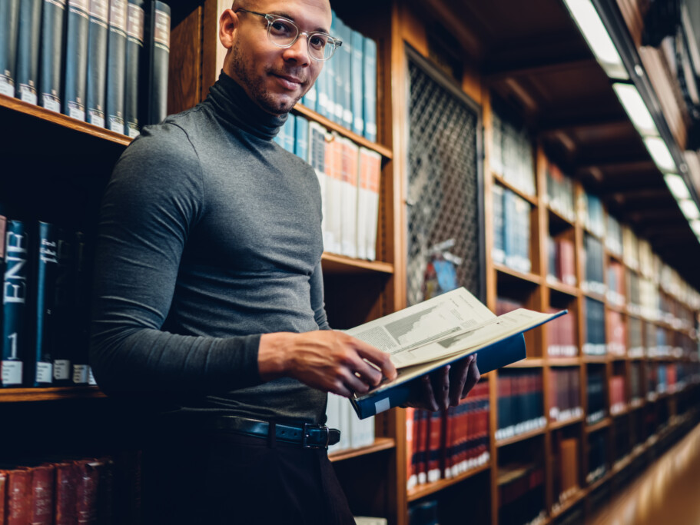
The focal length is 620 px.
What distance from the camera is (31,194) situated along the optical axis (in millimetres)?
1230

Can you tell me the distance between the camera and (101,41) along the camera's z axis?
1097 millimetres

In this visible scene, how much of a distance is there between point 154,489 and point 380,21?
1621mm

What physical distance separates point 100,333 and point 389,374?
0.39 m

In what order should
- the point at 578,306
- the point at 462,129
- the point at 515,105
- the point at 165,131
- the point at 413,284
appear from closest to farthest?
the point at 165,131 < the point at 413,284 < the point at 462,129 < the point at 515,105 < the point at 578,306

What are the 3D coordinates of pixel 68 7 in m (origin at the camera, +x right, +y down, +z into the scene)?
(-0.48, -0.43, 1.05)

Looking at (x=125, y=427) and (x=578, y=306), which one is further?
(x=578, y=306)

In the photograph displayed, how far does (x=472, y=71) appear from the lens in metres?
2.62

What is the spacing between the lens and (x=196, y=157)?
941 mm

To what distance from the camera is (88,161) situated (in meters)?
1.17

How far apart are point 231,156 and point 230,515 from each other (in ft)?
1.83

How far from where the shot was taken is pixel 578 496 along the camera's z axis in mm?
3718

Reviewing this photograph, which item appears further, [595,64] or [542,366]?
[542,366]

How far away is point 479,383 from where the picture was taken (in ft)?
8.13

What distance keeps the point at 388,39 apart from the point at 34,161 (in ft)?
4.04

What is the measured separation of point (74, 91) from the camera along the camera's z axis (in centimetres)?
104

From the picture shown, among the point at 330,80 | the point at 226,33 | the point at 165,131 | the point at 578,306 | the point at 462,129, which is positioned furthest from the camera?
the point at 578,306

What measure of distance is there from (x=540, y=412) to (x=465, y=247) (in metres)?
1.16

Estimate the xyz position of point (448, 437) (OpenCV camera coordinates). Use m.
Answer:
(0.34, 0.61, 2.19)

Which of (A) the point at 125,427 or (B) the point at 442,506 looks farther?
(B) the point at 442,506

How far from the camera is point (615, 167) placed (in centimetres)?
425

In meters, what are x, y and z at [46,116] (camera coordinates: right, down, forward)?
(-0.47, -0.23, 0.96)

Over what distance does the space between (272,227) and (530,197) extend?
240cm
